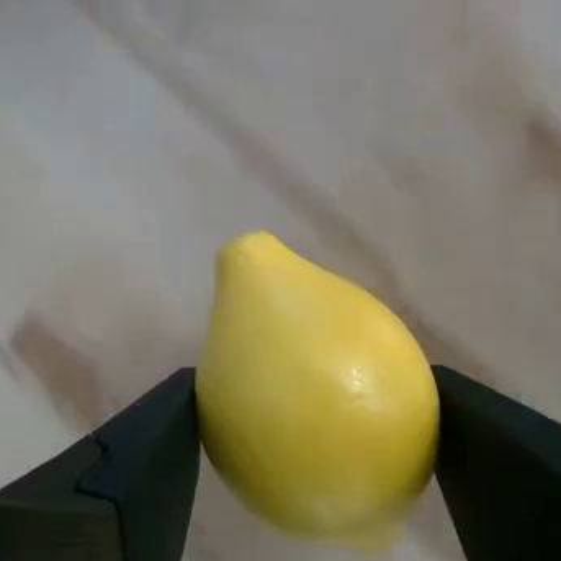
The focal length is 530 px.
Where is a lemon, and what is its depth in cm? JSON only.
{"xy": [313, 409], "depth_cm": 8.3}
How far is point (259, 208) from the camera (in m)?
0.129
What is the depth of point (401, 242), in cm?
12.4
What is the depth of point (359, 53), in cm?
12.0
